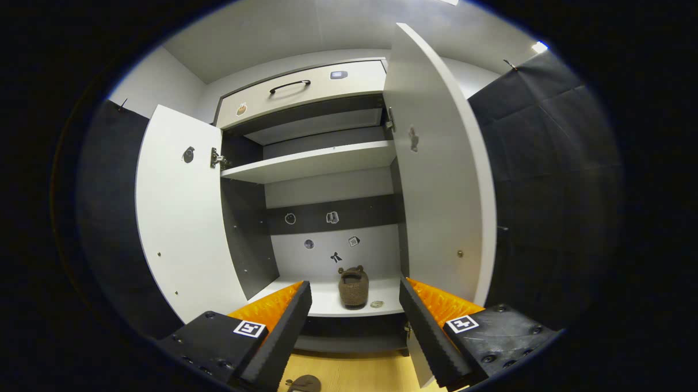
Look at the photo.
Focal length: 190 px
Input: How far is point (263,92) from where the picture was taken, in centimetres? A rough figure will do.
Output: Its depth is about 40 cm.
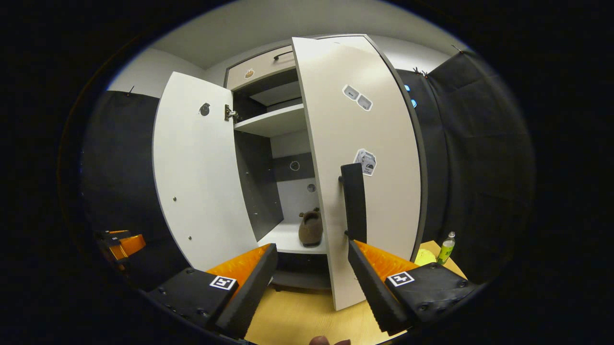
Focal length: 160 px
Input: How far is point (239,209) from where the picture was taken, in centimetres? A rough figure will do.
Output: Its depth is about 40 cm.
